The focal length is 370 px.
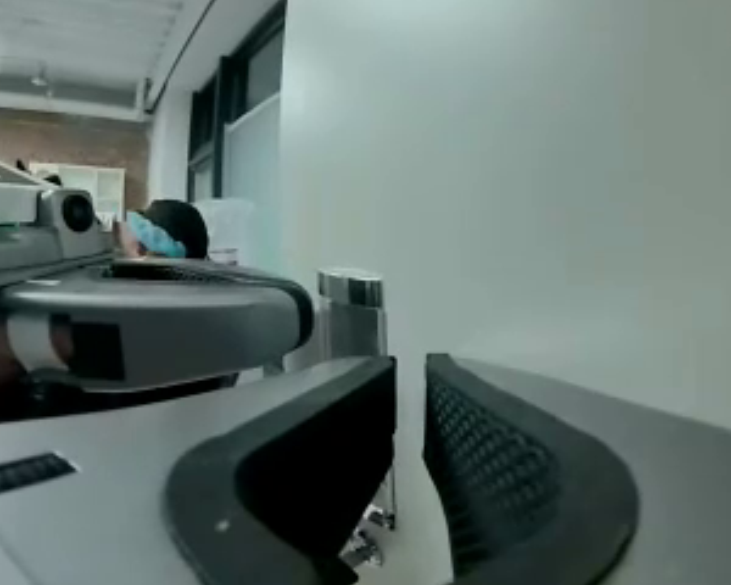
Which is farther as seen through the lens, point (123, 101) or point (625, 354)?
point (123, 101)

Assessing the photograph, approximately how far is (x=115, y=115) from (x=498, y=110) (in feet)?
14.770

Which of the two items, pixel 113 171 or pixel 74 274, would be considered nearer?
pixel 74 274

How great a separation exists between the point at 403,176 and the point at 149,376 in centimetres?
10.4

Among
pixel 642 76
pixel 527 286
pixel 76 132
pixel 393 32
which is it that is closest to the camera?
pixel 642 76

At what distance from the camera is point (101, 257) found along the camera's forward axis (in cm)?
16.2

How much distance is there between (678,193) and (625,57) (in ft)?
0.100

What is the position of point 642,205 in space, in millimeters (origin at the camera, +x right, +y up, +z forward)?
(54, 14, 60)

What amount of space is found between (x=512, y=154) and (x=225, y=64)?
3078mm

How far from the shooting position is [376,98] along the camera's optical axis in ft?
0.383

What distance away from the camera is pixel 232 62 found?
240.7cm

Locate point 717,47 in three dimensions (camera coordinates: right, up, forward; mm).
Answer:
(65, 40, 39)

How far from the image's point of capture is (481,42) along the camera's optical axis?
0.079 metres

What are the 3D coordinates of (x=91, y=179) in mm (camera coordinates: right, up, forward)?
(-2888, 986, 3319)

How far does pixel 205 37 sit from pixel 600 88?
116.56 inches

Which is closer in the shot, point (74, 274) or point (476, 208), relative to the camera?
point (476, 208)

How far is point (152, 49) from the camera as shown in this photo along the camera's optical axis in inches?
104.01

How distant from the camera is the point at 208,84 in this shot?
9.554 feet

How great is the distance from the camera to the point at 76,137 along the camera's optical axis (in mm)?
3139

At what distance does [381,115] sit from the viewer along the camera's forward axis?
0.116 metres

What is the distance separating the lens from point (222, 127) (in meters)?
2.510

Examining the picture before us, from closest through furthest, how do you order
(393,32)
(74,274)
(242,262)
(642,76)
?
(642,76)
(393,32)
(74,274)
(242,262)
